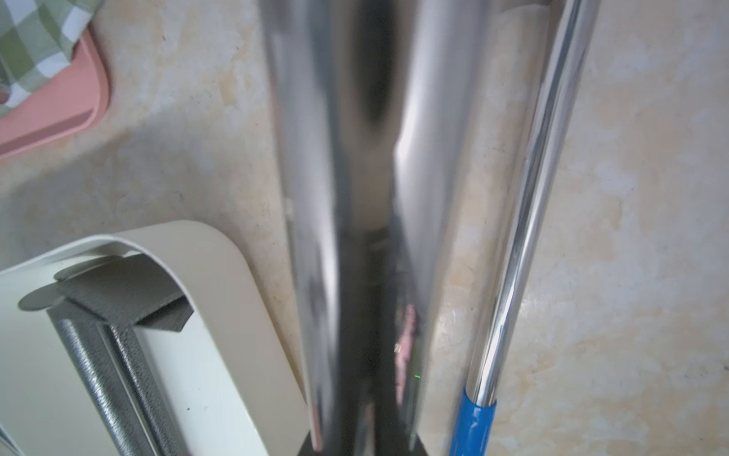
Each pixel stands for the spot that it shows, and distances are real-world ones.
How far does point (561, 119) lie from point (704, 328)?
0.558 feet

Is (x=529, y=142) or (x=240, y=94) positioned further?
(x=240, y=94)

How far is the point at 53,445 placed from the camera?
25.9 centimetres

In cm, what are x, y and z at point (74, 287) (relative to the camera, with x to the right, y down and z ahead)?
(-20.1, 3.9, 20.7)

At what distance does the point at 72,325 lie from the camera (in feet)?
0.752

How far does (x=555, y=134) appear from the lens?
16.7 centimetres

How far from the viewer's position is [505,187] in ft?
0.656

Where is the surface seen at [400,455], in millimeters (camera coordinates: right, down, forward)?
(8, 50, 67)

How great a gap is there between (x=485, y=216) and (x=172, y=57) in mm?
240

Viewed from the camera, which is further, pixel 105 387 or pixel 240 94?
pixel 105 387

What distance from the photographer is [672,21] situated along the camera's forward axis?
0.164 metres

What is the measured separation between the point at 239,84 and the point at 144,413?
28.9 centimetres

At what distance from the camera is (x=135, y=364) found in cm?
26.7

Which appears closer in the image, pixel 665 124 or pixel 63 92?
pixel 665 124

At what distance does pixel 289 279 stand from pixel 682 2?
0.280 meters

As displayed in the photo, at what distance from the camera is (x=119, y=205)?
0.266 meters

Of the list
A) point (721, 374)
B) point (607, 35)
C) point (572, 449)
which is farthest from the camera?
point (572, 449)

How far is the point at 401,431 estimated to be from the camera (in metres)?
0.065

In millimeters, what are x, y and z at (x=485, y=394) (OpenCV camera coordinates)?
(90, 116, 216)

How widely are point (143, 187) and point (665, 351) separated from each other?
0.412 meters

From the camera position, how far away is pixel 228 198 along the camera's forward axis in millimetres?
242

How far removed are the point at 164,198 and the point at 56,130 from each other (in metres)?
0.099

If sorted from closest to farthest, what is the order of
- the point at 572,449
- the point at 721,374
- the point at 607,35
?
the point at 607,35 → the point at 721,374 → the point at 572,449
